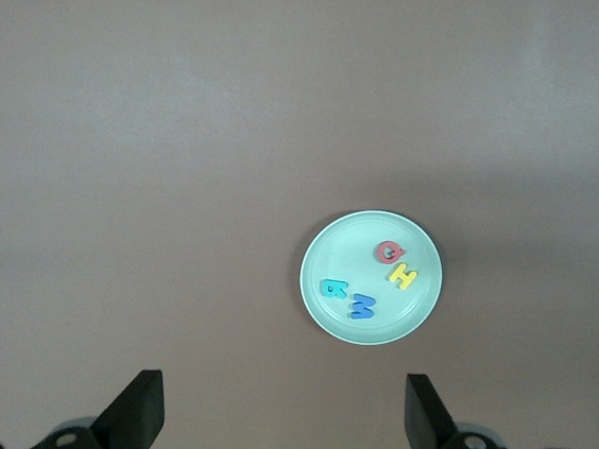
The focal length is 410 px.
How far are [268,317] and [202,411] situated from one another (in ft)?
0.638

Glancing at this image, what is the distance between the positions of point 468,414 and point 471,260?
259 millimetres

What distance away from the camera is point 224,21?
541mm

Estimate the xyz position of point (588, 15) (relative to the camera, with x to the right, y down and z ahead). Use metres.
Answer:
(0.376, -0.272, 0.530)

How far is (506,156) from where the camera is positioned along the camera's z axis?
1.855ft

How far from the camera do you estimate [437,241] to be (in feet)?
1.935

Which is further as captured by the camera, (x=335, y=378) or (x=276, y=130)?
(x=335, y=378)

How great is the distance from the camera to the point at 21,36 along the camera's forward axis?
54.9 centimetres

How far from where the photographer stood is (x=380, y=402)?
640 millimetres

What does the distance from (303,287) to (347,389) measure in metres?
0.192

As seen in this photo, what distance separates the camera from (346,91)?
0.554 m

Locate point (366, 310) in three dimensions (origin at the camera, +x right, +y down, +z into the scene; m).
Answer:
(0.100, 0.127, 0.602)

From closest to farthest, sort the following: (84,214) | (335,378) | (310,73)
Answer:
(310,73), (84,214), (335,378)

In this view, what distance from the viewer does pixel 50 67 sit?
1.823ft

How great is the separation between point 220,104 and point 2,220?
1.167 ft

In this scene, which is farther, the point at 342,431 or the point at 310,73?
the point at 342,431

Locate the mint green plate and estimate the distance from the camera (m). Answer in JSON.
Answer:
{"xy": [330, 266], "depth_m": 0.597}

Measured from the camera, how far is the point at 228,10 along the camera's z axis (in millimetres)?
538
